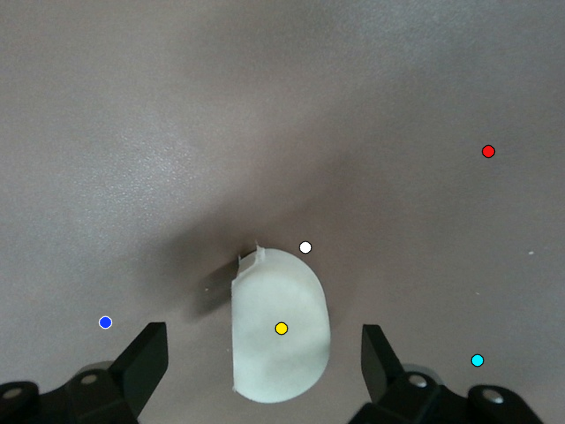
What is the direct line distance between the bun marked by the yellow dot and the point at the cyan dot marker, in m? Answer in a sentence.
The distance is about 0.122 meters.
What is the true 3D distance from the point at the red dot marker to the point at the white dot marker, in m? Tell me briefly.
Best guess: 0.092 meters.
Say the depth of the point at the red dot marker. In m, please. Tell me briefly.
Approximately 0.150 meters.
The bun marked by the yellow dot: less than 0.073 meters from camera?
no
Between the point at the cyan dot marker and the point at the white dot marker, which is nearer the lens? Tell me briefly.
The point at the white dot marker, I think.
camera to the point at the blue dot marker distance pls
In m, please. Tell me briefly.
Maybe 0.163 meters.
